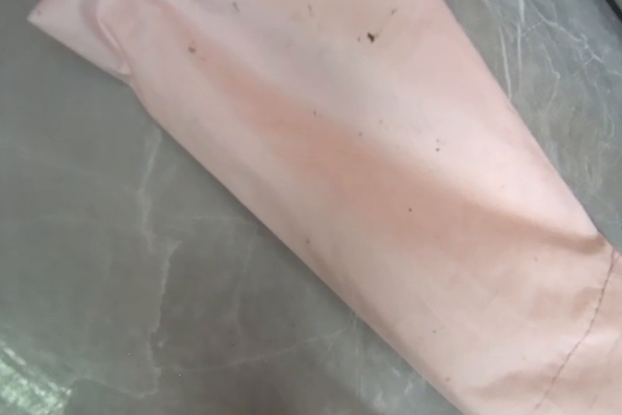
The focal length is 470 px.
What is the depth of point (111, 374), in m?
0.12
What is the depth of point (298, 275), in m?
0.14
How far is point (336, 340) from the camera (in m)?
0.14
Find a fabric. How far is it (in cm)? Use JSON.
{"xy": [259, 4], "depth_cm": 10.9}
